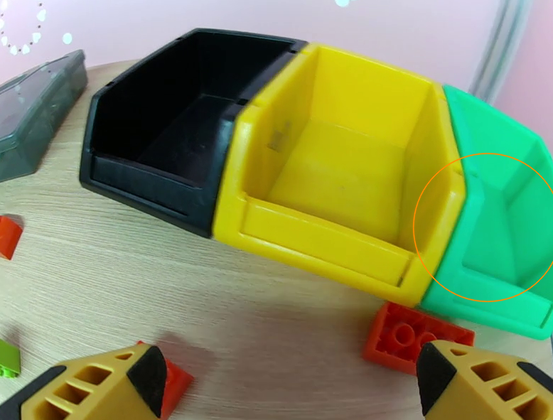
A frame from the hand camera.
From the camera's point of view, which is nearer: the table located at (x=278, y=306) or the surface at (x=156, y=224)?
The table located at (x=278, y=306).
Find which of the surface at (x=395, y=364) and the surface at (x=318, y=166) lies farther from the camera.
The surface at (x=318, y=166).
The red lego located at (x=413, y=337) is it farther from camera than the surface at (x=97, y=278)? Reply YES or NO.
NO.
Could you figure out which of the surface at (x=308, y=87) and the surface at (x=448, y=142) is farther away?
The surface at (x=308, y=87).
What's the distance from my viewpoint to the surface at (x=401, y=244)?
Approx. 18.6 cm.
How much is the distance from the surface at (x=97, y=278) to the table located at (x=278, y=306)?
Approx. 12.3 cm.
